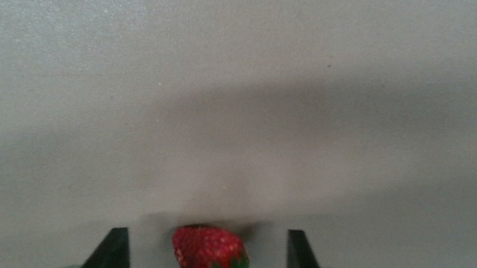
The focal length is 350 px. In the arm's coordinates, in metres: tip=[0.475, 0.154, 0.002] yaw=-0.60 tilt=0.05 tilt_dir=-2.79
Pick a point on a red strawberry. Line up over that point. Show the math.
Red strawberry: pixel (210, 254)
Going straight down, the gripper lands at: (210, 243)
Gap right in the picture ≈ 0.000 m
Gap up in the picture ≈ -0.002 m
Picture right, in the arm's axes = (cos(yaw), sin(yaw)) = (cos(-0.60), sin(-0.60)) = (0.825, -0.565)
Picture up, in the arm's axes = (-sin(yaw), cos(yaw)) = (0.565, 0.825)
Move = gap right · picture right + gap up · picture up = 0.000 · (0.825, -0.565) + (-0.002) · (0.565, 0.825) = (-0.001, -0.002) m
Goal = tip + move = (0.475, 0.154) + (-0.001, -0.002) = (0.474, 0.152) m
Distance to move = √((-0.001)² + (-0.002)²) = 0.002 m
Lined up before the move (within 0.02 m)? 0.002 < 0.02, so yes
